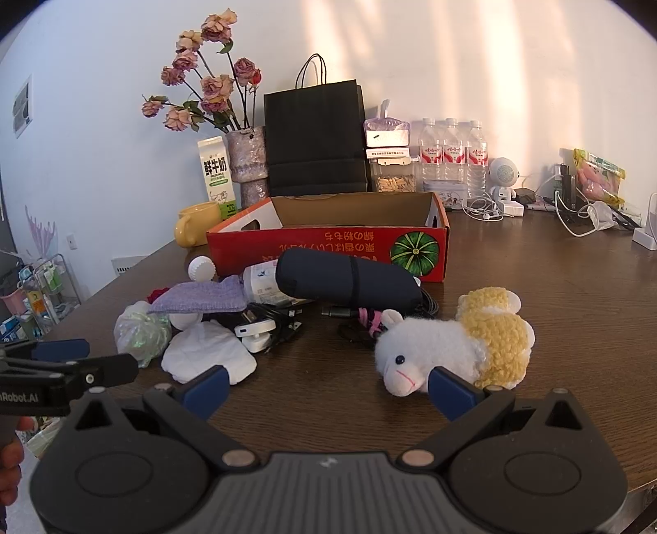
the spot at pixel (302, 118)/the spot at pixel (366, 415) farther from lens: the spot at pixel (302, 118)
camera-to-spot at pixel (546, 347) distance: 23cm
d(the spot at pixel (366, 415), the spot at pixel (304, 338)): 11cm
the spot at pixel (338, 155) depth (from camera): 69cm
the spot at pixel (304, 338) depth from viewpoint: 29cm
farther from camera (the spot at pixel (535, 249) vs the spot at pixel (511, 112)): the spot at pixel (511, 112)
